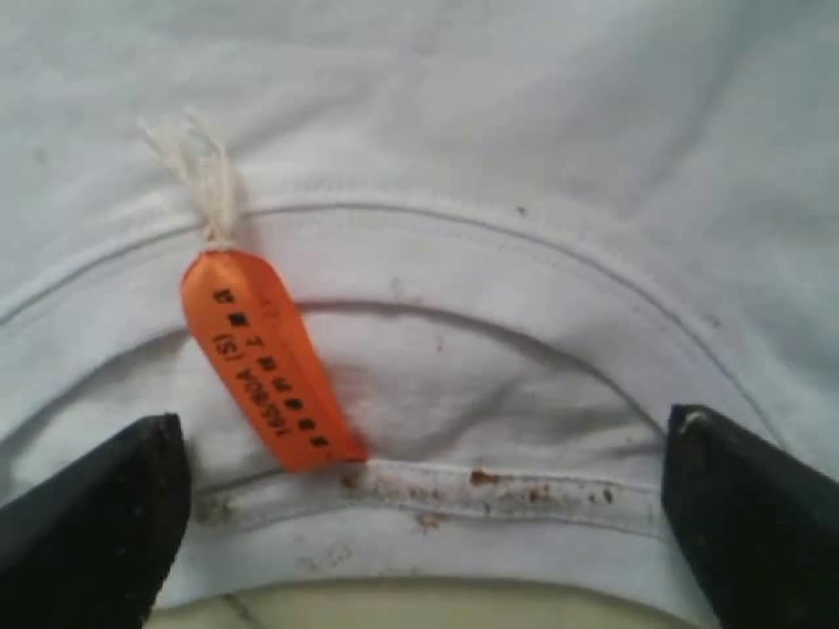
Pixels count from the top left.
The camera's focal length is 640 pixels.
How much jaw opening does the small orange tag require?
1) 3.1 cm
2) 1.7 cm
3) 10.9 cm
4) 5.8 cm
2
depth of the small orange tag
1) 20.1 cm
2) 11.1 cm
2
Find the real distance, not the image one, between the small orange tag seen at column 243, row 317 and the white T-shirt seen at column 546, row 219.
1) 5.9 cm
2) 4.1 cm
1
Measure longest side of the small orange tag.
1) 4.7 cm
2) 0.8 cm
3) 2.6 cm
4) 1.4 cm
1
